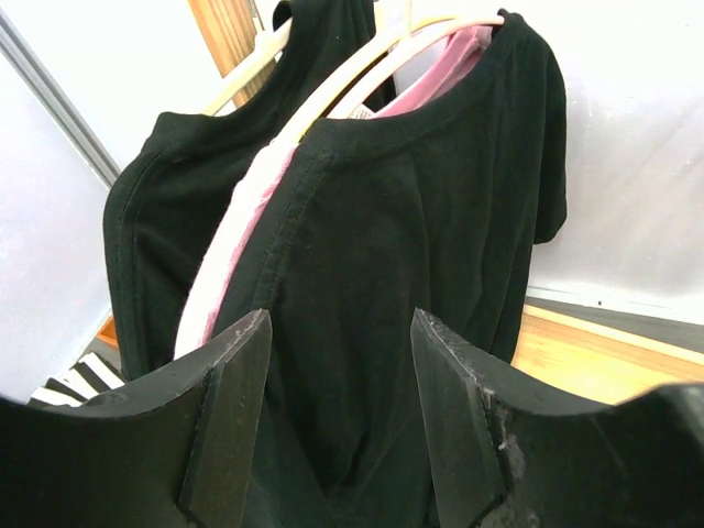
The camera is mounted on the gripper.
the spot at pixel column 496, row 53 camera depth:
30 cm
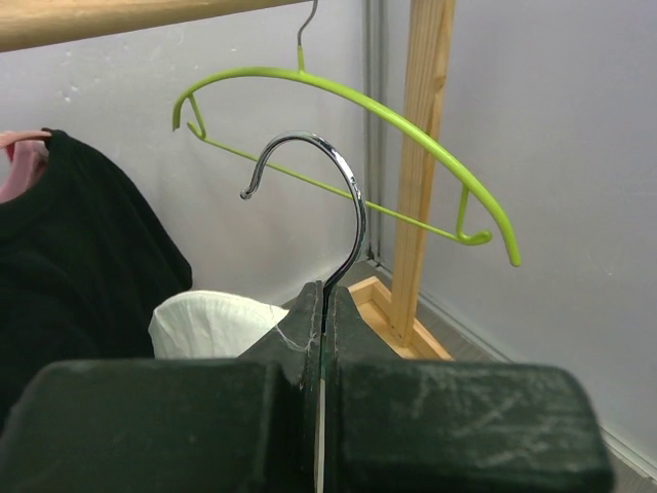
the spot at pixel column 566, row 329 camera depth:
60 cm
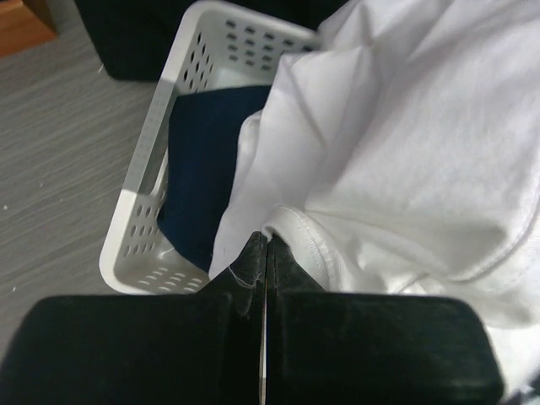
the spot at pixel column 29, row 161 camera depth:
30 cm
